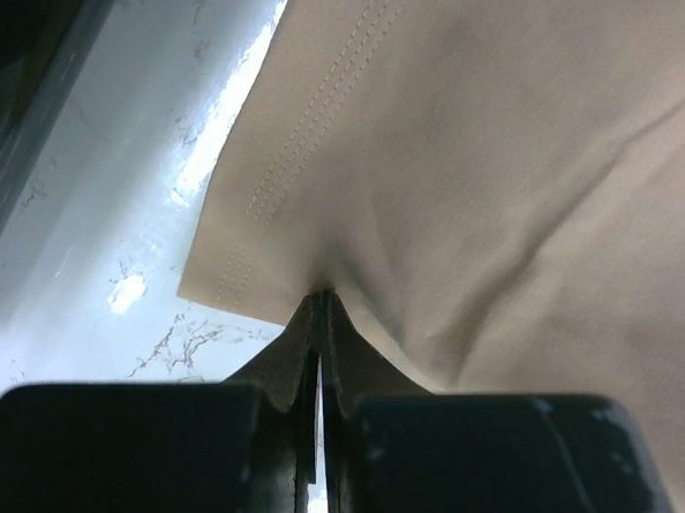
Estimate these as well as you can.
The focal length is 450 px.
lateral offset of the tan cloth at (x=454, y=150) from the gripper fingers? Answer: right: 0.038 m
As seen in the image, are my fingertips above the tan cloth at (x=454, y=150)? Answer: no
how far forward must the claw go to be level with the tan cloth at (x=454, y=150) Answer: around 0.022 m
